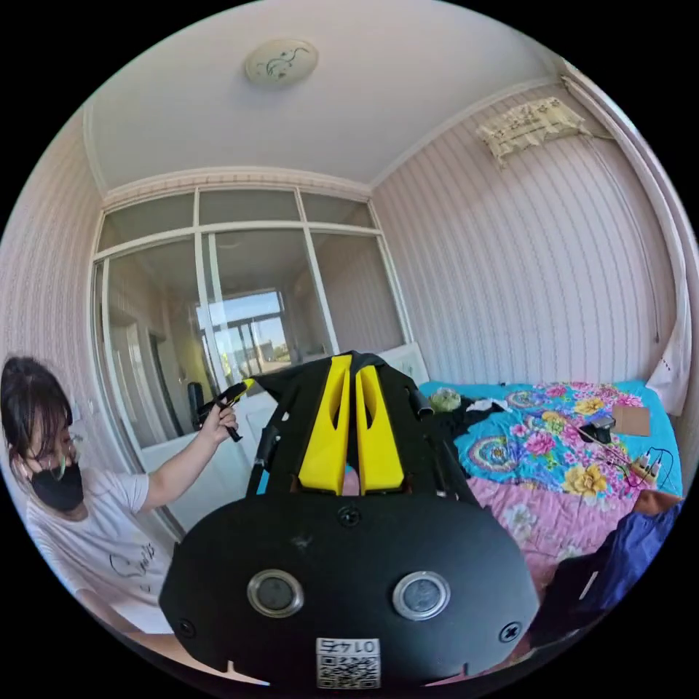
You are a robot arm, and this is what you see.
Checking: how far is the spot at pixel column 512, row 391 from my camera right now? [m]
1.26 m.
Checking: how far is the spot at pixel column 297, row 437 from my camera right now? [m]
0.07 m.
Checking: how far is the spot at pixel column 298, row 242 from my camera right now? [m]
1.73 m.
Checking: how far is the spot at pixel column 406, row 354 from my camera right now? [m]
2.00 m.
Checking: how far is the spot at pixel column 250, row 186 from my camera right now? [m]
1.46 m.
